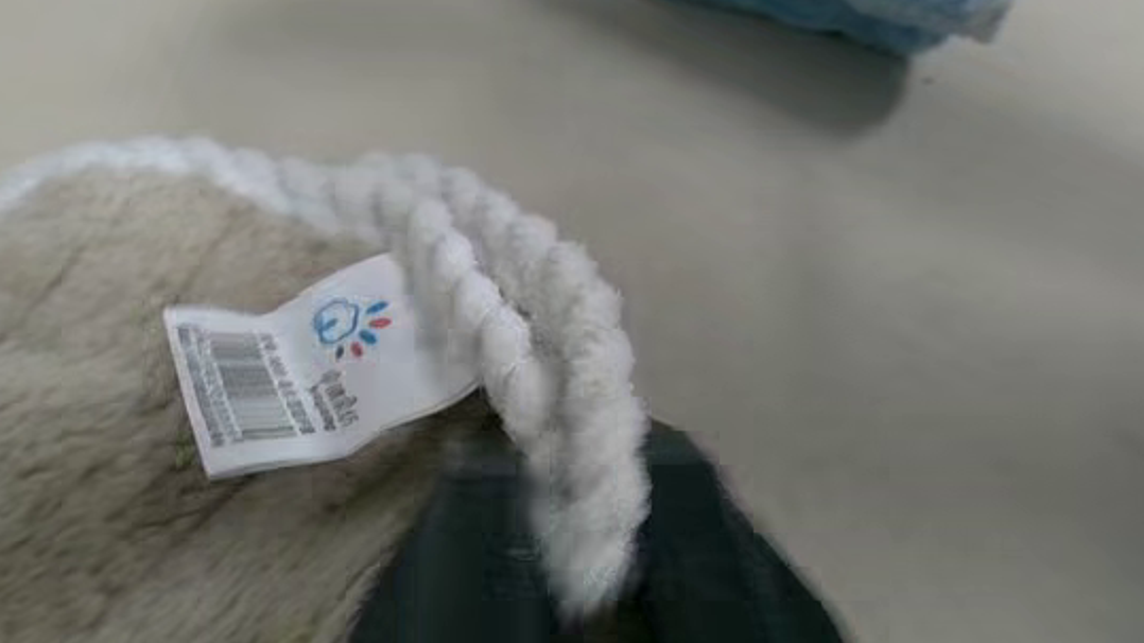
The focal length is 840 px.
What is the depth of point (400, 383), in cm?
9.7
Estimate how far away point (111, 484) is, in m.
0.093
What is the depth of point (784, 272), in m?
0.197
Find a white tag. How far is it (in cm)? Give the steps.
Position in the image: (285, 385)
Edges: (185, 400), (430, 338)
Apparent size = sqrt((430 - 185)^2 + (400 - 338)^2) = 253 px
Real size: about 2.9 cm
Distance = focal length * real size / apparent size = 840 * 2.9 / 253 = 9.6 cm
